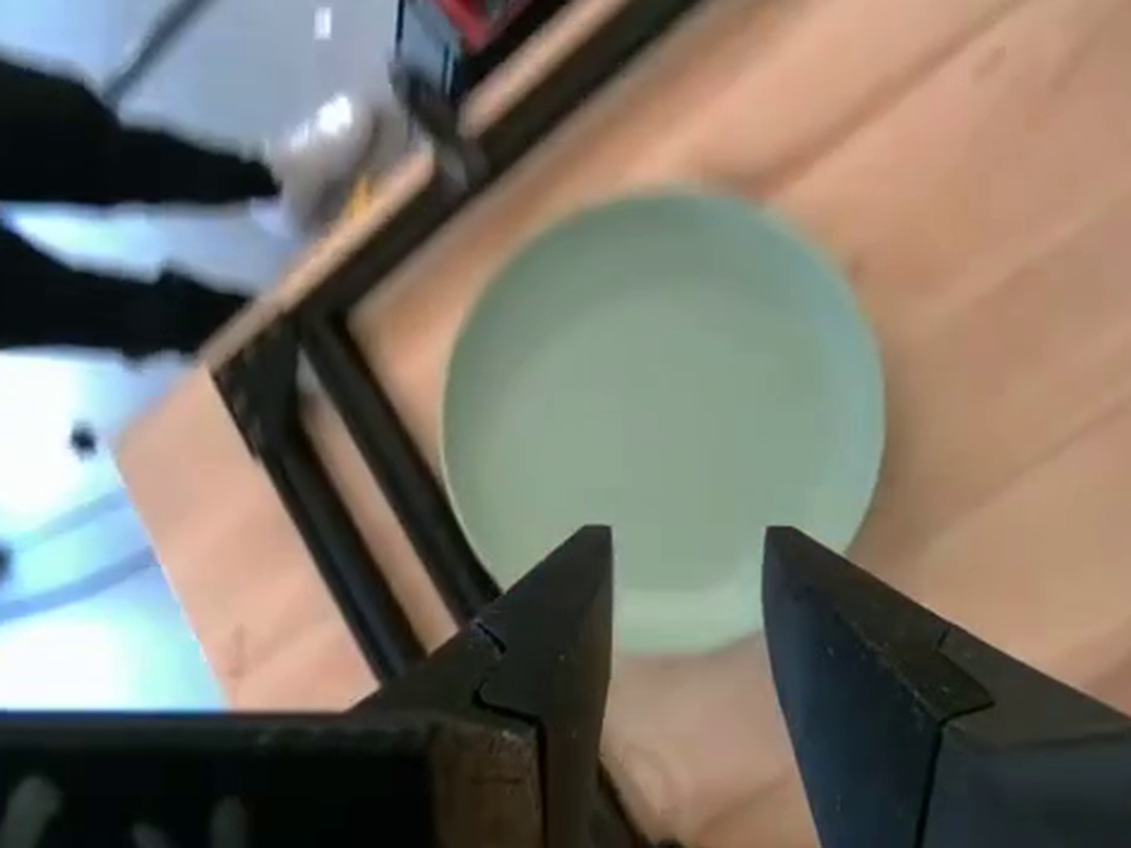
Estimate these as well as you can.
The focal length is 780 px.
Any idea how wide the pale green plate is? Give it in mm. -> about 198 mm
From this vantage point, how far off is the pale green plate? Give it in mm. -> about 365 mm
